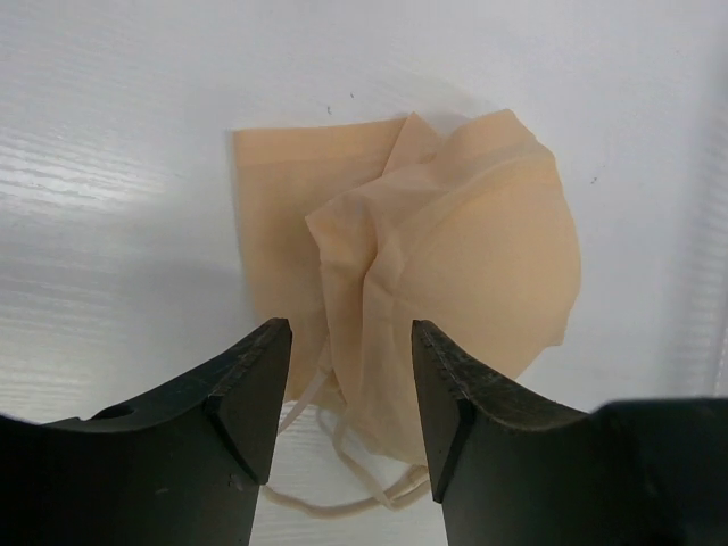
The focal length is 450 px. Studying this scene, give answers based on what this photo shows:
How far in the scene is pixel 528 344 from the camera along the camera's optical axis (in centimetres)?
22.6

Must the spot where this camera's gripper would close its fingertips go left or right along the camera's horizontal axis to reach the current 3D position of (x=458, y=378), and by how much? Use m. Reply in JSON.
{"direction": "right", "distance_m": 0.025}

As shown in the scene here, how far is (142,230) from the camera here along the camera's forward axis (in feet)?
0.628

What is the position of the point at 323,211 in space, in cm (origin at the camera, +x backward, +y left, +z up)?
(-20.2, 2.0, 3.1)

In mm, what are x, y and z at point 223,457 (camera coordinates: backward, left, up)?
(-85, 28, -34)

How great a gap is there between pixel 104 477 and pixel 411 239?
160mm

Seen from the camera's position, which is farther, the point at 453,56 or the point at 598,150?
the point at 598,150

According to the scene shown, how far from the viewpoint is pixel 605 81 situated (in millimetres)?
280

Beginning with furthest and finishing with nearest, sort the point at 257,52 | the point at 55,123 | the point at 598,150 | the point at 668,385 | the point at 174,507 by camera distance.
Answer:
the point at 668,385 > the point at 598,150 > the point at 257,52 > the point at 55,123 > the point at 174,507

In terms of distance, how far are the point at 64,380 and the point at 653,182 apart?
0.367 m

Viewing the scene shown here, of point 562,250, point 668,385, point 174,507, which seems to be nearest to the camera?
point 174,507

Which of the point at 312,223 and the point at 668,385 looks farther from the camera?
the point at 668,385

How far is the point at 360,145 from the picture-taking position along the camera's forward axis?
0.224m

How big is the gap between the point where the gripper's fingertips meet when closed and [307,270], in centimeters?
7.7

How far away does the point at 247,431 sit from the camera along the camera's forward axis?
0.331 ft

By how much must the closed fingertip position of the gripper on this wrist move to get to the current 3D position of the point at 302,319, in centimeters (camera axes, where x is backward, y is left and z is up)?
(-7.1, 2.6, -0.3)

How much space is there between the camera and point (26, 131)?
0.563 ft

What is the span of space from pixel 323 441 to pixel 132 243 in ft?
0.448

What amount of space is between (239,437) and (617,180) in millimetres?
296

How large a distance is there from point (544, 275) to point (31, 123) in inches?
9.21

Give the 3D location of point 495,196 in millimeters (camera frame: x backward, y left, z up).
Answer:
(-209, -60, 39)

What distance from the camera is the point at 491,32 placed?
0.244 meters

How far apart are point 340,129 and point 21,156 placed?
0.438ft

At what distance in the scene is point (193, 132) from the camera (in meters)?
0.194

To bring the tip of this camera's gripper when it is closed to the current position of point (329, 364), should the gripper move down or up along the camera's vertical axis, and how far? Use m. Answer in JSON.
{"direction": "down", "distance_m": 0.027}

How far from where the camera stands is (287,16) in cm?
20.3
